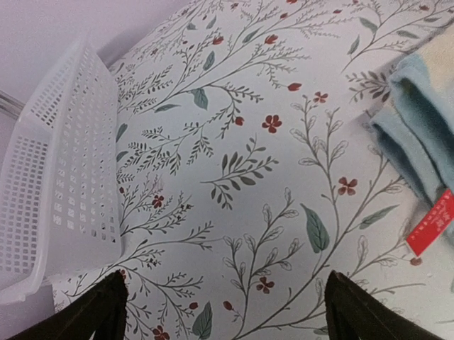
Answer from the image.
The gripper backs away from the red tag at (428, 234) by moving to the left.
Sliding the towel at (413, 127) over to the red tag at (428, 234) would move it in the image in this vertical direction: down.
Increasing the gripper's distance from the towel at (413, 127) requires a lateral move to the left.
